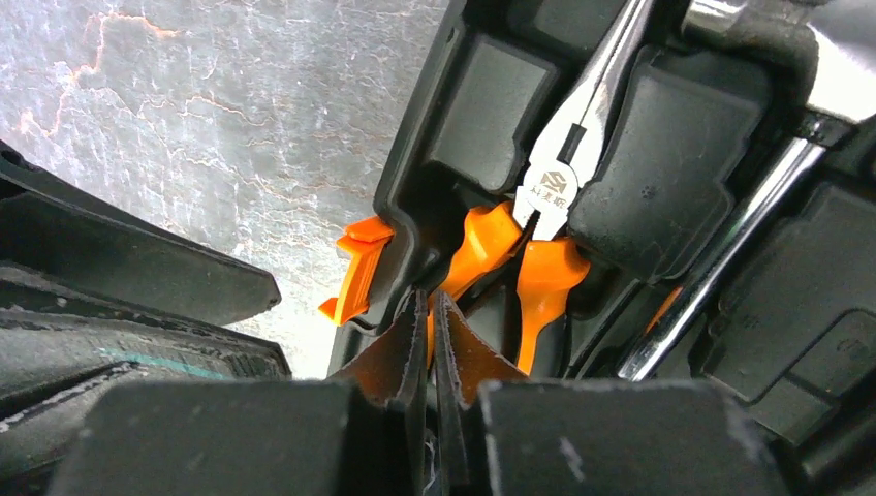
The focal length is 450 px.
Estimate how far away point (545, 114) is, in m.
0.121
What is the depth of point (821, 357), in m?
0.101
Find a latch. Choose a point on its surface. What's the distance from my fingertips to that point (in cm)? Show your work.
Where the fingertips would meet: pixel (432, 301), depth ≈ 14.9 cm
Latch: pixel (363, 273), depth ≈ 14.4 cm
Forward = object depth - fingertip depth = 14.4 - 14.9 = -0.5 cm
Right of the fingertips ≈ -2.2 cm
Down from the fingertips ≈ -0.9 cm
Straight-line distance = √(forward² + right² + down²) = √((-0.5)² + (-2.2)² + (-0.9)²) = 2.4 cm
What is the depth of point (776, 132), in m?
0.098
